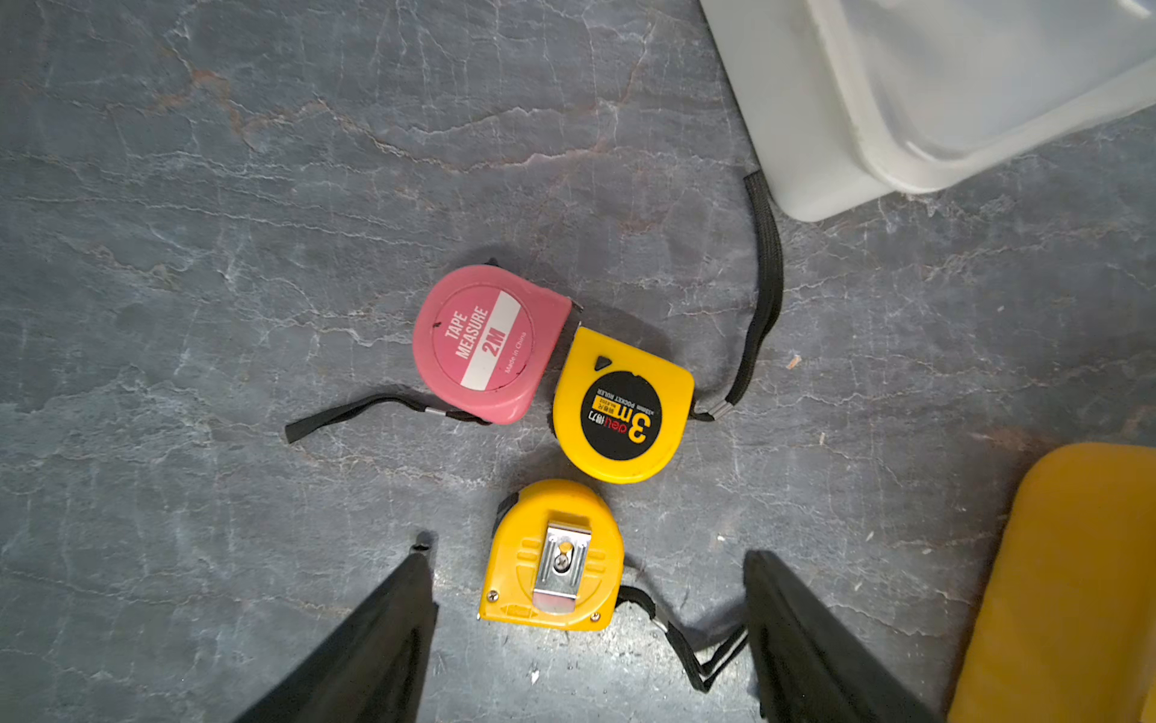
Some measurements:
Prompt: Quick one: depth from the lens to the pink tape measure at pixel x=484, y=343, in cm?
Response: around 17.0 cm

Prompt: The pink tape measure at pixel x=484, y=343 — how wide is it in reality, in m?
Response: around 0.056 m

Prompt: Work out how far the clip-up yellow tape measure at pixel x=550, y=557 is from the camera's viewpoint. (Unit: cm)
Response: around 16.8 cm

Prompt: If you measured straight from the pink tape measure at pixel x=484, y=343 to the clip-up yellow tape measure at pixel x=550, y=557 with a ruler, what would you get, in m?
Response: around 0.088 m

